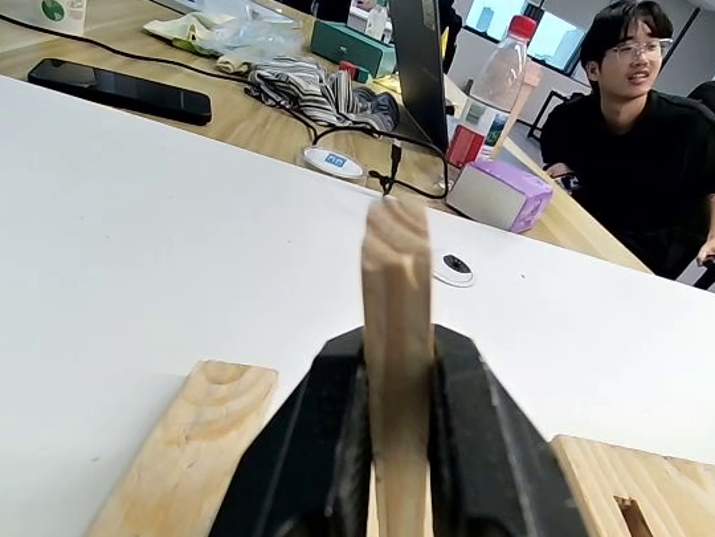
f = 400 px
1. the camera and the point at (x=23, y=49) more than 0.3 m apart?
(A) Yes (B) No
A
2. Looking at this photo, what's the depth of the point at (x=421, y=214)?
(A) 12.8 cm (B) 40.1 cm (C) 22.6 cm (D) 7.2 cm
D
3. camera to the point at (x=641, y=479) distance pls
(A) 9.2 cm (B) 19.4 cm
B
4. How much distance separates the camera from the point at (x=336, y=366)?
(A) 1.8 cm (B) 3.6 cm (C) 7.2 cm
C
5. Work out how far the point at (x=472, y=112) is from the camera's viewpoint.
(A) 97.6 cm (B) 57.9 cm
B
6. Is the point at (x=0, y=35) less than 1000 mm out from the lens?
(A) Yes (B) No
A
